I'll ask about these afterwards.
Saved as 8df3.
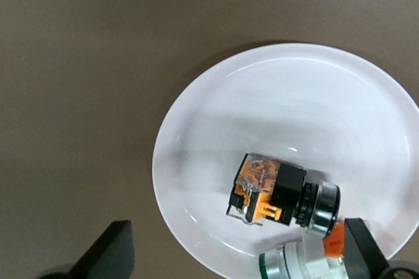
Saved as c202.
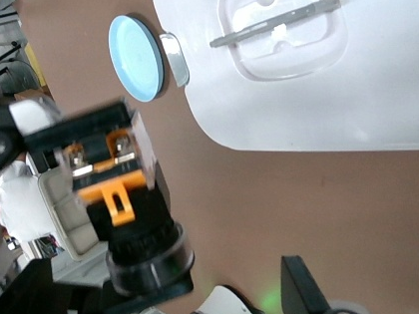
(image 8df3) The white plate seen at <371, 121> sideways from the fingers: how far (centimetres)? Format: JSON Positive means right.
{"right_cm": 8.4}
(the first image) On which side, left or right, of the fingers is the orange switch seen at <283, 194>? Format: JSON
{"result": "right"}
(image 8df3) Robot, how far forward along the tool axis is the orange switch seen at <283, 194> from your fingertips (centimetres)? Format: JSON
{"result_cm": 5.5}
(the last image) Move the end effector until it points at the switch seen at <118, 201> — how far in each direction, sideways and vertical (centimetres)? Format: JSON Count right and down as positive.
{"right_cm": -1.5, "down_cm": -3.6}
